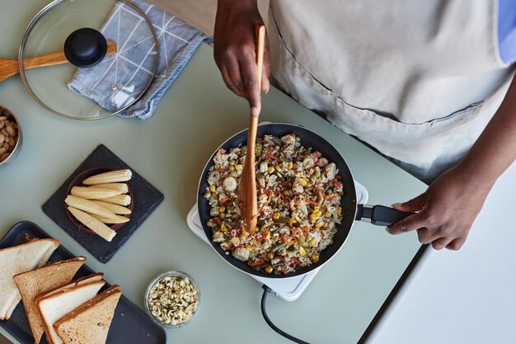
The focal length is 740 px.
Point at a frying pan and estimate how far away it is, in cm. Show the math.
Position in the image: (345, 200)
Endpoints: (199, 182), (411, 214)
Size in pixels = sqrt((411 - 199)^2 + (214 - 182)^2) = 214 px
Actual size: about 34.8 cm
Depth = focal length * actual size / size in pixels = 740 * 34.8 / 214 = 120.3 cm
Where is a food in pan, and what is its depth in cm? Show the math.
Position in the image: (279, 204)
Endpoints: (208, 178), (335, 228)
Size in pixels = sqrt((335 - 208)^2 + (228 - 178)^2) = 136 px
Actual size: about 22.1 cm
Depth = focal length * actual size / size in pixels = 740 * 22.1 / 136 = 120.3 cm
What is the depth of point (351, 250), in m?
1.255
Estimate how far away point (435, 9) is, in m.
0.947
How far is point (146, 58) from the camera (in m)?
1.303
